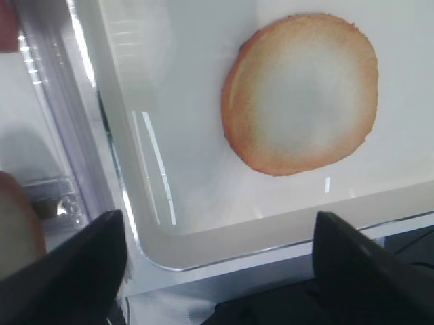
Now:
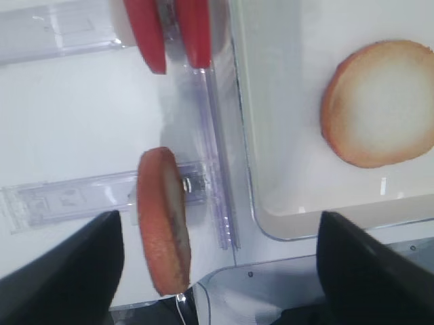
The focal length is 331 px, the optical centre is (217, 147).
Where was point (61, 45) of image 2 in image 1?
out of view
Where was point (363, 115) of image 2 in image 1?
[273, 112]
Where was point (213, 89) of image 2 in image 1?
[68, 79]
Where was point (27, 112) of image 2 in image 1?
out of view
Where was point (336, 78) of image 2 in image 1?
[238, 64]
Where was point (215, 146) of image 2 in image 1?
[82, 156]
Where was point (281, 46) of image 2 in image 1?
[161, 18]
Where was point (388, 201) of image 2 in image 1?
[308, 209]
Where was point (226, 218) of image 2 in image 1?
hidden
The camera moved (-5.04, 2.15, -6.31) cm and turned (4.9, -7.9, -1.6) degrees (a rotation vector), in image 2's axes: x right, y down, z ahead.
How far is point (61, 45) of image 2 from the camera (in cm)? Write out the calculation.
Match in image 1: out of view, so can't triangulate
Depth by eye ≈ 23.8 cm
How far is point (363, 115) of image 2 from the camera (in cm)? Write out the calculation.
Match in image 1: (273, 112)
Lens distortion: small
Corrected for the turn = (273, 112) rotated by (-4.9, 7.9, 1.6) degrees = (322, 142)
Shift in x = 322 - 363 = -41 px
Pixels from centre = 322 - 217 = 105 px
Depth = (focal length × move right - pixels from centre × move ahead) / shift = (331 × (-5.04) - 105 × (-6.31)) / (-41) = (-1668.24 - (-662.55)) / (-41) = -1005.69 / (-41) = 24.5 cm
